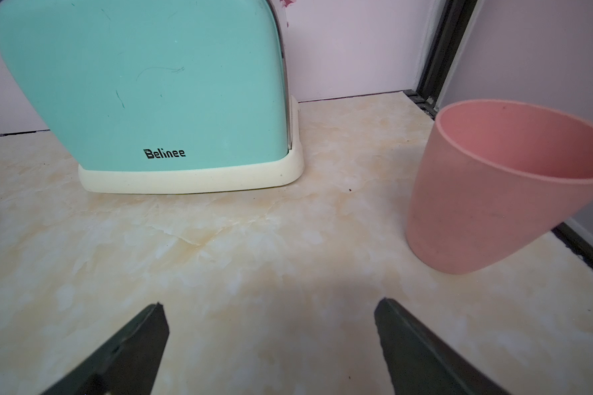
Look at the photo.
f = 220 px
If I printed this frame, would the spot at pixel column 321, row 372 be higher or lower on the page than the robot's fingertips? In the frame, the spot at pixel column 321, row 372 appears lower than the robot's fingertips.
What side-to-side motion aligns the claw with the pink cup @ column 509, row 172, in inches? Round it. Should be 5 inches to the right.
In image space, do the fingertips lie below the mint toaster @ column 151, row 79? Yes.
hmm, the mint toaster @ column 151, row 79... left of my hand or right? I'd say left.
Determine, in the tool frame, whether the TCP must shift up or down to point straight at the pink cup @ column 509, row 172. For pointing at the pink cup @ column 509, row 172, the required vertical shift in the gripper's own frame is up.
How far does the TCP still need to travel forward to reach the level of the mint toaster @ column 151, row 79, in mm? About 147 millimeters.
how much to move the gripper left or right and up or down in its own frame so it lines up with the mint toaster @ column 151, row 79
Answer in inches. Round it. The gripper should go 4 inches to the left and 3 inches up.
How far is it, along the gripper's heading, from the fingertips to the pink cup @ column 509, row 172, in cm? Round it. Close to 4 centimeters.
